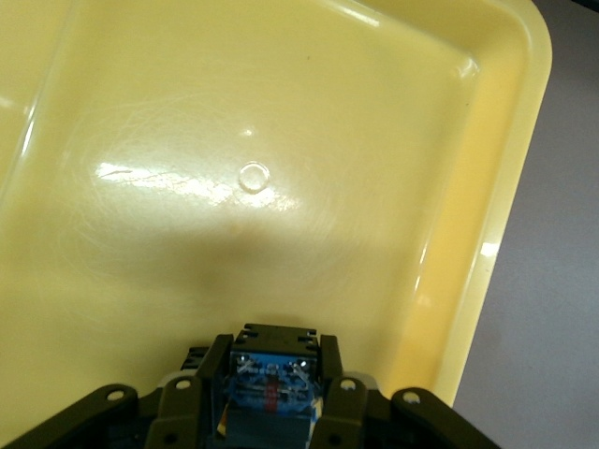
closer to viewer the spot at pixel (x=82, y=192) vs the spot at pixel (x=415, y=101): the spot at pixel (x=82, y=192)
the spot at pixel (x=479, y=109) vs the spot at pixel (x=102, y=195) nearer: the spot at pixel (x=102, y=195)
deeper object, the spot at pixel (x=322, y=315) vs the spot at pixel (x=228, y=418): the spot at pixel (x=322, y=315)
